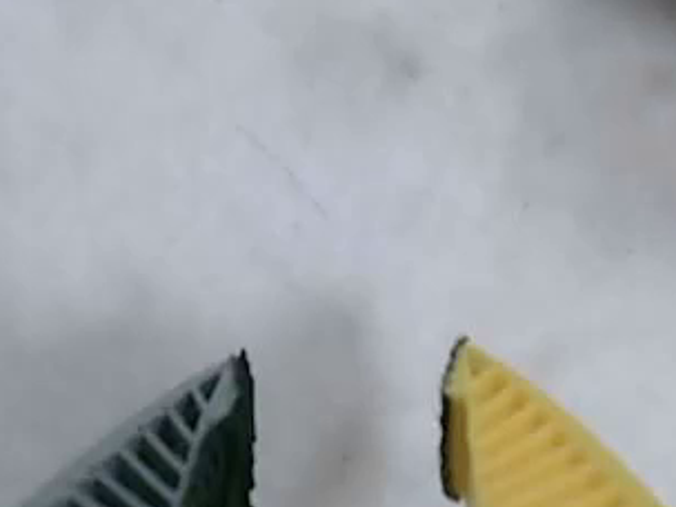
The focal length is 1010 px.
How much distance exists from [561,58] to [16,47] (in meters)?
0.112

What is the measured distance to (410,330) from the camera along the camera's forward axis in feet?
0.657

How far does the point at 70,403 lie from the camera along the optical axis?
0.203m

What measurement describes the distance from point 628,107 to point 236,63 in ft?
0.259

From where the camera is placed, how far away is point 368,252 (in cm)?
20.2

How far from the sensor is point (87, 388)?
0.203 m

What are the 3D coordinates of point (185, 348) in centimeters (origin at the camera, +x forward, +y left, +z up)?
(20.2, 3.1, -1.9)

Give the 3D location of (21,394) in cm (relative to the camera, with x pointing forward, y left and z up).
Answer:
(20.3, 6.4, -2.8)

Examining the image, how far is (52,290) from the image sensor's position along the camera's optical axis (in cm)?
20.4

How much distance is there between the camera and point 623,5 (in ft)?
0.663

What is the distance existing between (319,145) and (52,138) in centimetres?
5.5

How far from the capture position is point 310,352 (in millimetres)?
201

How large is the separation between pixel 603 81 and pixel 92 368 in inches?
4.62

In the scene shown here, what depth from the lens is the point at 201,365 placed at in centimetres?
20.2

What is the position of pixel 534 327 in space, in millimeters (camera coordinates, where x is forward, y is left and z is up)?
(199, -38, -14)

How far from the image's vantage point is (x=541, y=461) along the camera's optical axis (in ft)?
0.375

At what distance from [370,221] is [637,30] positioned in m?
0.065

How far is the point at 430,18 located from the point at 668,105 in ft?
0.163
